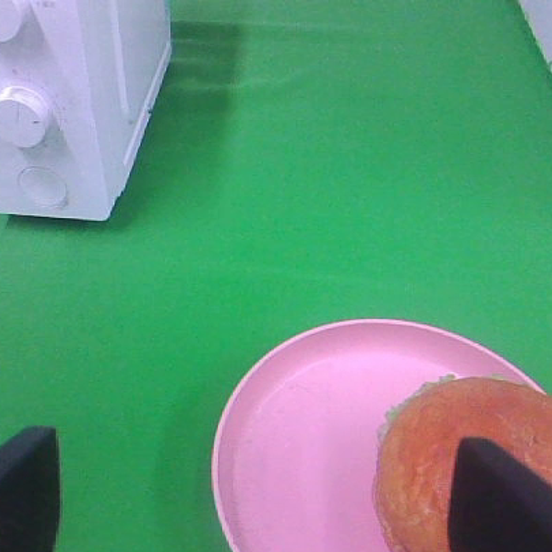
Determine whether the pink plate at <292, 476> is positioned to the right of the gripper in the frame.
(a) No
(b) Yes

(b) Yes

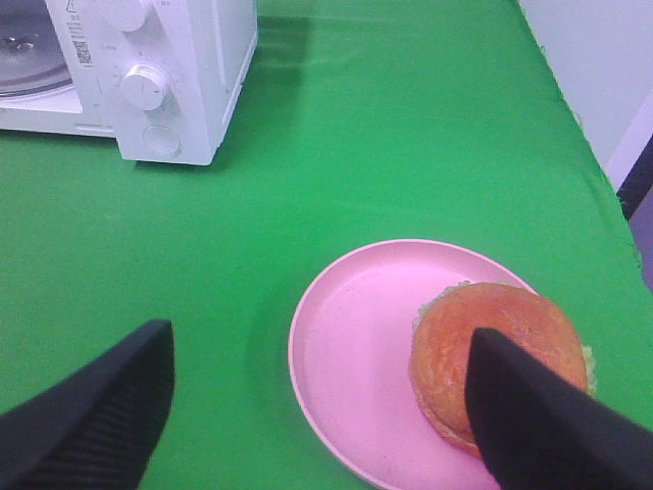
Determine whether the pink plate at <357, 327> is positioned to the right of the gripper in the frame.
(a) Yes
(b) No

(a) Yes

